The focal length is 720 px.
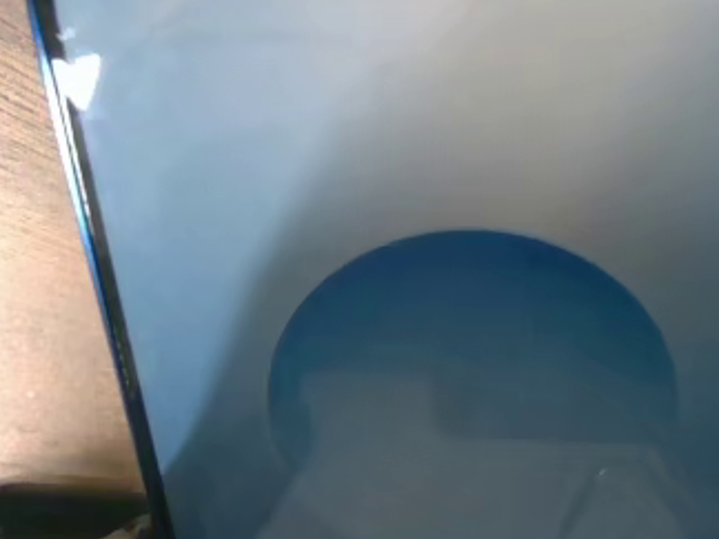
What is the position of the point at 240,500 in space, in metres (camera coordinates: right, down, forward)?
(-0.014, 0.027, 0.087)

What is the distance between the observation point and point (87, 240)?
0.077 metres

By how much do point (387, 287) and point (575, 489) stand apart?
0.032 meters

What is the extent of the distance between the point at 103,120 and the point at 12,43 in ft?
0.313

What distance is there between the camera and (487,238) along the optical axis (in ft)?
0.226

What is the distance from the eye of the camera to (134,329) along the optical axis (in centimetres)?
8.0

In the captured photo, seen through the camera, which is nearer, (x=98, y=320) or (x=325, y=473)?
(x=325, y=473)

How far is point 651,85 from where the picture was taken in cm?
6.0

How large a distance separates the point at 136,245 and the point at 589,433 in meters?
0.051

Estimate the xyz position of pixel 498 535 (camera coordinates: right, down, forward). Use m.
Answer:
(0.017, 0.032, 0.083)

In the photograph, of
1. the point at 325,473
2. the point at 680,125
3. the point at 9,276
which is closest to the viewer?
the point at 680,125

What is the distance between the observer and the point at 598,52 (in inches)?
2.37

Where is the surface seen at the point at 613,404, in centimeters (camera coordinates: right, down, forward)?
(2.7, 1.4, 7.3)

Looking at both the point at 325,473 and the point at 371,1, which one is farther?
the point at 325,473

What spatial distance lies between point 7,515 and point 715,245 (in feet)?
1.495

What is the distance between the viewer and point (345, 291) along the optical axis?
0.074 meters

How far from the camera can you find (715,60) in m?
0.058

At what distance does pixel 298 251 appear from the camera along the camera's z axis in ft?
0.239

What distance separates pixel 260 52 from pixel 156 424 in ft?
0.140

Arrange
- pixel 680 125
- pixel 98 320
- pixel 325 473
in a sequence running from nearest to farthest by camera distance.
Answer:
pixel 680 125
pixel 325 473
pixel 98 320

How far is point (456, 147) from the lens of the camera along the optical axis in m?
0.066

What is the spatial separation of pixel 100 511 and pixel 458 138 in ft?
1.521

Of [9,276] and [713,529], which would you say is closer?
[713,529]
